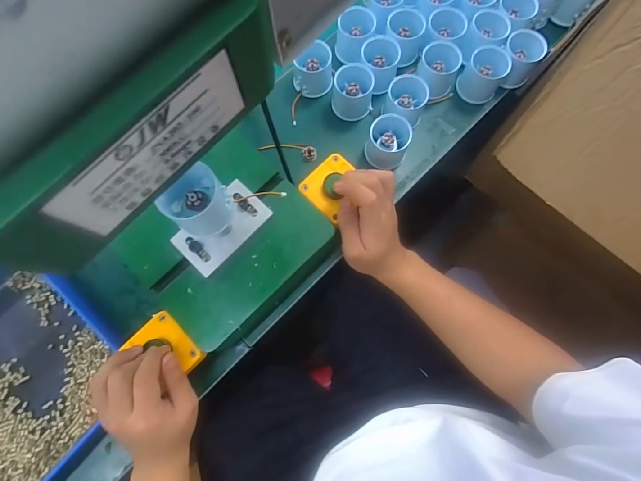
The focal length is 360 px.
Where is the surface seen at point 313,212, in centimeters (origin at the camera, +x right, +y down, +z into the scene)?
(-0.7, -3.1, 39.8)

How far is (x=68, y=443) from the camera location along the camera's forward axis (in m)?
0.39

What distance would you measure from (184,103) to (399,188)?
38.7 centimetres

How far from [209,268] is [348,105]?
0.28 m

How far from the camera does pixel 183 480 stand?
375mm

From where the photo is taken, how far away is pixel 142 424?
0.32 metres

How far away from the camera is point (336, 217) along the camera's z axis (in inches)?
15.97

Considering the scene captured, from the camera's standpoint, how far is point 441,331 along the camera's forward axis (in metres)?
0.45

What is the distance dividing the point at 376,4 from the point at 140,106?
510 millimetres

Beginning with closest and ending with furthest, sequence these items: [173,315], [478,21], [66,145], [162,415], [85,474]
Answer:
1. [66,145]
2. [162,415]
3. [173,315]
4. [478,21]
5. [85,474]

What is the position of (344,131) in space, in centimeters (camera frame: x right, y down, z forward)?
(3.3, -15.2, 49.7)

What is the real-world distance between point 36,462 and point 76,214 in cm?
42.7

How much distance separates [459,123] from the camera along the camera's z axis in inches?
19.98

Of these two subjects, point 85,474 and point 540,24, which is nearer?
point 540,24

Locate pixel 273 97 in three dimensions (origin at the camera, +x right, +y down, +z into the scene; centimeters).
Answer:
(-6.6, -20.3, 50.7)

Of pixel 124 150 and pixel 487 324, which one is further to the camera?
pixel 487 324

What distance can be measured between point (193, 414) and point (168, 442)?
0.105ft

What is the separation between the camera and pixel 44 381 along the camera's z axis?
413 mm

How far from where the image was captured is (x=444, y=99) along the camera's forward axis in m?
0.51

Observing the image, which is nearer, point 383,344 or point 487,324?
point 487,324

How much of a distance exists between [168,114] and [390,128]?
398 millimetres

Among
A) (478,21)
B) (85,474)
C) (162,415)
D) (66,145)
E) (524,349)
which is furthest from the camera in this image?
(85,474)

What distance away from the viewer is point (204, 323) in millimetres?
369
